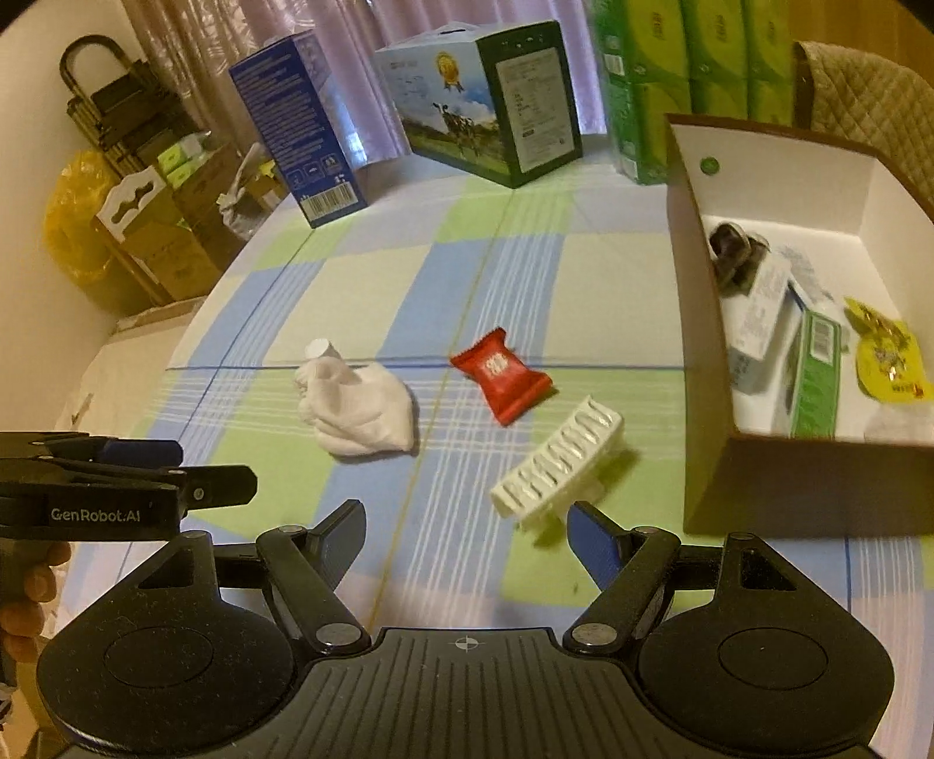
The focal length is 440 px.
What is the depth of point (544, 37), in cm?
36.7
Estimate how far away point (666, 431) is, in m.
0.27
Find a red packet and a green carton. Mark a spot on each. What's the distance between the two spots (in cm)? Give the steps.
Red packet: at (513, 388), depth ≈ 30.8 cm
Green carton: at (637, 109), depth ≈ 36.8 cm
Gap across the image ≈ 34.2 cm
Depth gap = 36.8 − 30.8 = 6.0 cm
Straight-line distance = √(gap across the image² + depth gap²) = √(34.2² + 6.0²) = 34.7 cm
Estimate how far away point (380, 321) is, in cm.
41.5
